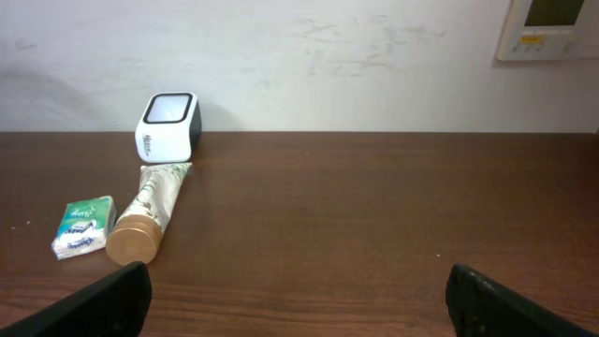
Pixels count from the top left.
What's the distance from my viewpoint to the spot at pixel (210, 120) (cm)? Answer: 63.1 cm.
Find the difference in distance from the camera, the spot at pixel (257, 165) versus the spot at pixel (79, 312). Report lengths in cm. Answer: 44.5 cm.
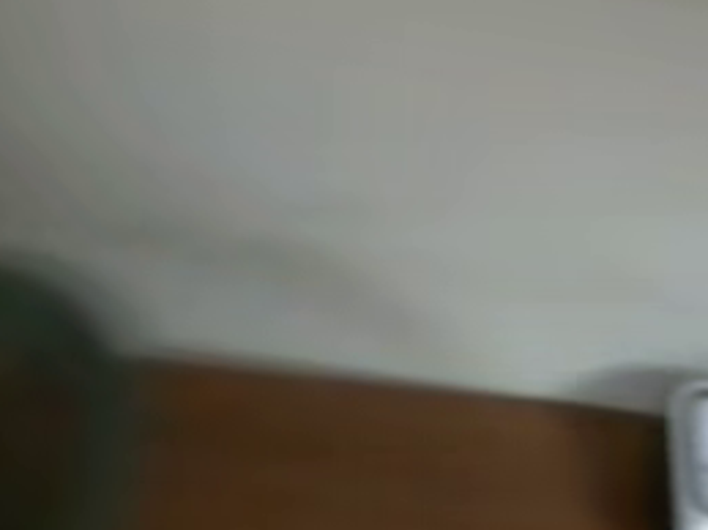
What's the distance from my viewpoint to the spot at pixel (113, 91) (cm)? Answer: 49.9 cm.
